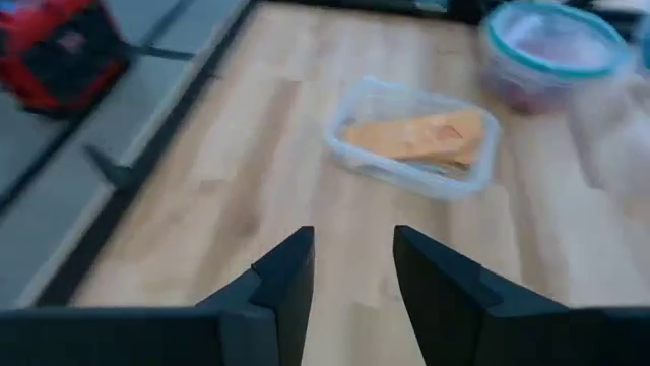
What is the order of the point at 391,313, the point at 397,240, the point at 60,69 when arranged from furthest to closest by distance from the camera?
1. the point at 60,69
2. the point at 391,313
3. the point at 397,240

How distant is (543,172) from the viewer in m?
0.390

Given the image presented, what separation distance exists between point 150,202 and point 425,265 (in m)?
0.353

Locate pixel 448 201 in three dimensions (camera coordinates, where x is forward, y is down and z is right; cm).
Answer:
(36.5, 1.8, 13.4)

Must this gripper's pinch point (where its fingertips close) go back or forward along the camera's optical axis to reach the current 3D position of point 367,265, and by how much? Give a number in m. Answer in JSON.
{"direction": "forward", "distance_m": 0.212}

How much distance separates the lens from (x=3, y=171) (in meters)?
1.347

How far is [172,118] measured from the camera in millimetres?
416

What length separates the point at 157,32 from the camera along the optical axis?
176.0 cm

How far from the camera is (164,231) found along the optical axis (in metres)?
0.339

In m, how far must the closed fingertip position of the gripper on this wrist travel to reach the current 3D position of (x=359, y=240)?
0.231

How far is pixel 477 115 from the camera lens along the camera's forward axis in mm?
375

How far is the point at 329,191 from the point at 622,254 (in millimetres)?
304

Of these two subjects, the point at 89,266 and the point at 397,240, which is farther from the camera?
the point at 89,266

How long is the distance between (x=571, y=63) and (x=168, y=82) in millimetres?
1625

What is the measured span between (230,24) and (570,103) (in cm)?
55.3

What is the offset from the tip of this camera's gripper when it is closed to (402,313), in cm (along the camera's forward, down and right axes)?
(18.7, 9.6, 5.8)

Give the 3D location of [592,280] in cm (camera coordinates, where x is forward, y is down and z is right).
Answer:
(31.3, 9.1, 25.5)

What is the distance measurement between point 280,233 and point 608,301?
12.44 inches

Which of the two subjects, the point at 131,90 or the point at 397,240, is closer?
the point at 397,240

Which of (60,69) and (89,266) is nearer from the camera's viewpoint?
(89,266)

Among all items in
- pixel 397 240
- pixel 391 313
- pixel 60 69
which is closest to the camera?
pixel 397 240

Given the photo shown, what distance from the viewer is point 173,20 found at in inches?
71.85

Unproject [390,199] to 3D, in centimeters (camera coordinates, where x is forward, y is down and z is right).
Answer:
(36.6, 1.6, 7.0)

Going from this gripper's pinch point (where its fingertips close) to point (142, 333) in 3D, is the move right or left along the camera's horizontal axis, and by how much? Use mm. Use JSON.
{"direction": "left", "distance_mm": 30}

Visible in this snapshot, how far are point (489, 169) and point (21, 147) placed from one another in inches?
72.61

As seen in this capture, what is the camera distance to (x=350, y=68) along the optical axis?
19.72 inches

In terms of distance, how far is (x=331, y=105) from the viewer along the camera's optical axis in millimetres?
452
